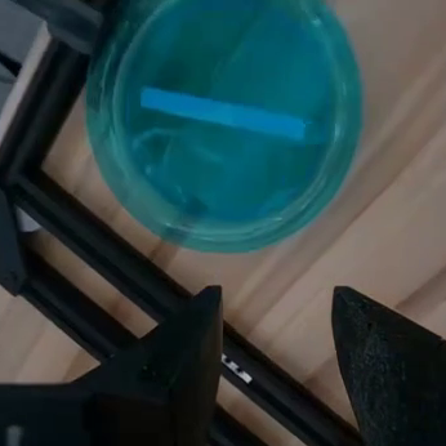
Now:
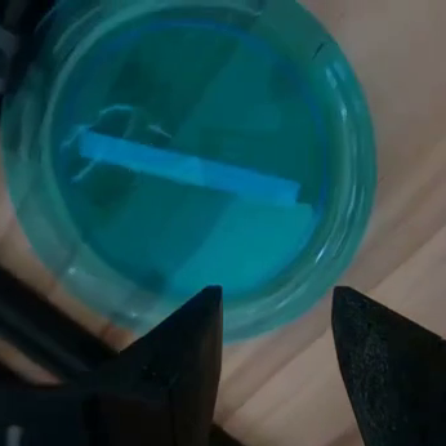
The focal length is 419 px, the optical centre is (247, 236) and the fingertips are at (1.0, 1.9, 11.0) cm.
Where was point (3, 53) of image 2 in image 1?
[93, 24]
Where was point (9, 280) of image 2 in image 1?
[85, 207]
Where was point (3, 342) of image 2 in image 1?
[77, 257]
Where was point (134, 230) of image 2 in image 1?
[181, 164]
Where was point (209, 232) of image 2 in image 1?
[238, 163]
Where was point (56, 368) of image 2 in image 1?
[117, 280]
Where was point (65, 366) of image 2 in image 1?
[125, 278]
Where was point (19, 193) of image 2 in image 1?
[96, 140]
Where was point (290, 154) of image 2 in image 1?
[298, 96]
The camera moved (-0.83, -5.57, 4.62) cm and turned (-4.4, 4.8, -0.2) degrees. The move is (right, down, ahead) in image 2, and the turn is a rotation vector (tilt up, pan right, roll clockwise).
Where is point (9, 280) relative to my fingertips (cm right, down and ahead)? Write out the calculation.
Same point in image 1: (85, 207)
Lens distortion: small
With the camera's turn undone = (85, 207) rotated by (4.4, -4.8, 0.2) degrees = (42, 172)
Disparity in y = 172 - 280 = -108 px
Pixels from centre = 172 - 236 = -64 px
Depth = (focal length * move down - pixels from centre * move ahead) / disparity = (419 * (-5.57) - (-64) * 4.62) / (-108) = (-2333.83 - (-295.68)) / (-108) = -2038.15 / (-108) = 18.9 cm
Right of the camera = (x - centre x) * depth / focal length = (9 - 247) * 18.9 / 419 = -10.7 cm
Down from the camera = (y - centre y) * depth / focal length = (280 - 236) * 18.9 / 419 = 2.0 cm
From the fingertips = (right, down, depth) - fingertips = (-10.7, 2.0, 18.9) - (1.0, 1.9, 11.0) = (-11.7, 0.1, 7.9) cm
Would the fingertips close on that exact spot? no
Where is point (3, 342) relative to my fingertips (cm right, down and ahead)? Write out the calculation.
Same point in image 1: (77, 257)
Lens distortion: small
With the camera's turn undone = (77, 257) rotated by (4.4, -4.8, 0.2) degrees = (35, 224)
Disparity in y = 224 - 342 = -118 px
Pixels from centre = 224 - 236 = -12 px
Depth = (focal length * move down - pixels from centre * move ahead) / disparity = (419 * (-5.57) - (-12) * 4.62) / (-118) = (-2333.83 - (-55.44)) / (-118) = -2278.39 / (-118) = 19.3 cm
Right of the camera = (x - centre x) * depth / focal length = (3 - 247) * 19.3 / 419 = -11.2 cm
Down from the camera = (y - centre y) * depth / focal length = (342 - 236) * 19.3 / 419 = 4.9 cm
From the fingertips = (right, down, depth) - fingertips = (-11.2, 4.9, 19.3) - (1.0, 1.9, 11.0) = (-12.2, 3.0, 8.3) cm
Would the fingertips close on that exact spot? no
